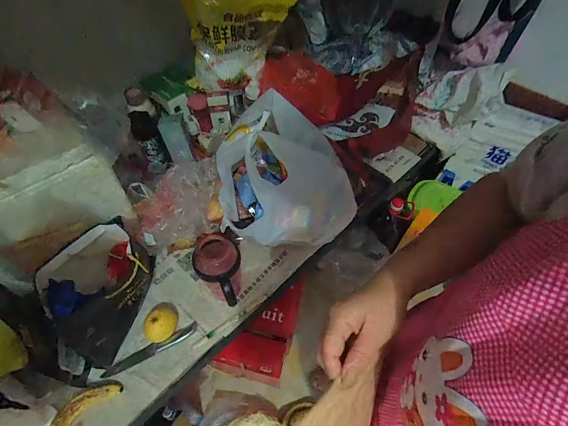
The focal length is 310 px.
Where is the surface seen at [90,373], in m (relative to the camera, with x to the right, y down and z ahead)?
(-0.454, 0.378, 0.735)

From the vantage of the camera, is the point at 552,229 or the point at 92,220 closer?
the point at 552,229

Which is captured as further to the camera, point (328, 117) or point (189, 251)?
point (328, 117)

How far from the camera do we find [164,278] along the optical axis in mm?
884

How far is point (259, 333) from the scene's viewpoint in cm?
97.3

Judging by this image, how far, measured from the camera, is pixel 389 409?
32.7 cm

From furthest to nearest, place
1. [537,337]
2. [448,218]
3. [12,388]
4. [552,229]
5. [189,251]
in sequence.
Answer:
[189,251], [12,388], [448,218], [552,229], [537,337]

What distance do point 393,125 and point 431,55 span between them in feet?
0.906

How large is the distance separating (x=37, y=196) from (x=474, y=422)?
0.865 m

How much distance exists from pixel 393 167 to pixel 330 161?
46.6cm

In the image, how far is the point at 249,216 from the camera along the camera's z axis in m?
0.915

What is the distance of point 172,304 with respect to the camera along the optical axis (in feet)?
2.765

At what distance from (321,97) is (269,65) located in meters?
0.222

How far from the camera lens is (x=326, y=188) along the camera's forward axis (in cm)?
86.3

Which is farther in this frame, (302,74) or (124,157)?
(302,74)

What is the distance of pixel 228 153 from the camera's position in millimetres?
827

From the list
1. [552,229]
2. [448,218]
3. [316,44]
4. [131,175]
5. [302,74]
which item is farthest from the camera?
[316,44]

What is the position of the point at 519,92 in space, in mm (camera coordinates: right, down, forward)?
(828, -425, 1101)

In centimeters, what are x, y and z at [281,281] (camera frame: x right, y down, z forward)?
(-0.7, 19.5, 89.1)

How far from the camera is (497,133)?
120.4 centimetres

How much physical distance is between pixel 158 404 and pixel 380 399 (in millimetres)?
597

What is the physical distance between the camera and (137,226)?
0.953 m

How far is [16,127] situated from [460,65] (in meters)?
1.539
